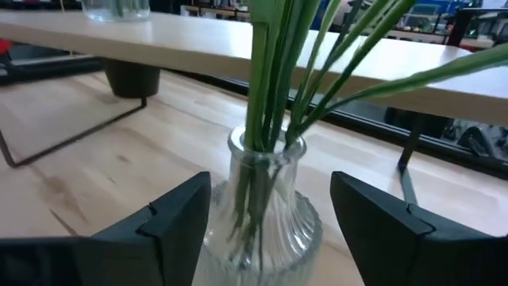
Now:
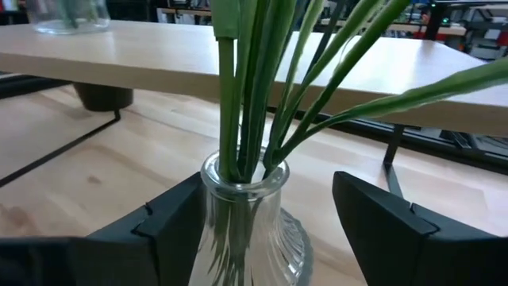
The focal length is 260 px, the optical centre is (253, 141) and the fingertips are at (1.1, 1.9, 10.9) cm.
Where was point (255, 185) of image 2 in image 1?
[276, 155]
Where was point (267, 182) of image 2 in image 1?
[287, 153]
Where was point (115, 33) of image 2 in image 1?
[154, 23]
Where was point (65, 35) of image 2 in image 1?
[112, 22]
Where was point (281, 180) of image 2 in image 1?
[299, 152]
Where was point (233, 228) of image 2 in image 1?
[253, 195]
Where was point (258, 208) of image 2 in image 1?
[277, 177]
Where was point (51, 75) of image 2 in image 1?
[98, 53]
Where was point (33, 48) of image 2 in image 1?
[85, 30]
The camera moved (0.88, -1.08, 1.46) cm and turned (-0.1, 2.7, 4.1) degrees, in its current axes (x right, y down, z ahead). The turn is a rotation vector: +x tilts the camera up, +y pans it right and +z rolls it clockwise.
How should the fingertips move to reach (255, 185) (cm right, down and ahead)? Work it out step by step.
Match in image 1: (276, 155)
Lens distortion: small
Corrected for the turn = (276, 155) rotated by (0.1, -2.7, -4.1) degrees = (265, 153)
Parallax in y = 153 - 185 = -32 px
Pixels from centre = 153 - 141 = 12 px
Depth = (focal length * move down - pixels from centre * move ahead) / parallax = (260 * (-1.08) - 12 * 1.46) / (-32) = (-280.8 - 17.52) / (-32) = -298.32 / (-32) = 9.3 cm
Right of the camera = (x - centre x) * depth / focal length = (255 - 253) * 9.3 / 260 = 0.1 cm
Down from the camera = (y - centre y) * depth / focal length = (185 - 141) * 9.3 / 260 = 1.6 cm
Offset = (right, down, depth) - fingertips = (0.1, 1.6, 9.3) - (1.1, 1.9, 10.9) = (-1.0, -0.3, -1.6) cm
Would closing now pinch that exact spot? yes
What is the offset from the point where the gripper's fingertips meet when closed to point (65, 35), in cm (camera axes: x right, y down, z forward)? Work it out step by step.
Match in image 1: (112, 22)
Lens distortion: small
Corrected for the turn = (112, 22) rotated by (0.1, -2.7, -4.1) degrees = (87, 29)
Parallax in x = 87 - 65 = 22 px
Pixels from centre = 87 - 253 = -166 px
Depth = (focal length * move right - pixels from centre * move ahead) / parallax = (260 * 0.88 - (-166) * 1.46) / 22 = (228.8 - (-242.36)) / 22 = 471.16 / 22 = 21.4 cm
Right of the camera: about -15.7 cm
Down from the camera: about -8.9 cm
Offset = (right, down, depth) - fingertips = (-15.7, -8.9, 21.4) - (1.1, 1.9, 10.9) = (-16.8, -10.8, 10.5) cm
Would closing now pinch that exact spot? no
